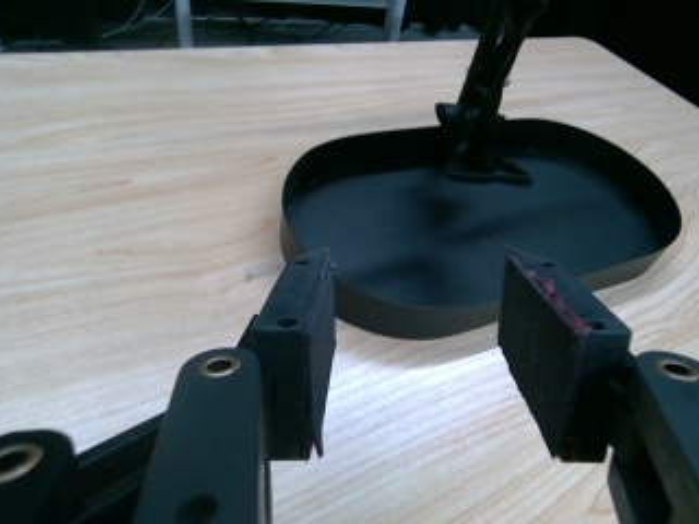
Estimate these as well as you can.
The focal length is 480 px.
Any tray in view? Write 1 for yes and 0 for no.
1
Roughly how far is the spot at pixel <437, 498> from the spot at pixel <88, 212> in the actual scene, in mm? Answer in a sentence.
A string stretched from the spot at pixel <437, 498> to the spot at pixel <88, 212> would measure 246 mm.
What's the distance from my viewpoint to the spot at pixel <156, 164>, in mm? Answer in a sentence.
The camera is separated from the spot at pixel <156, 164> by 323 mm.
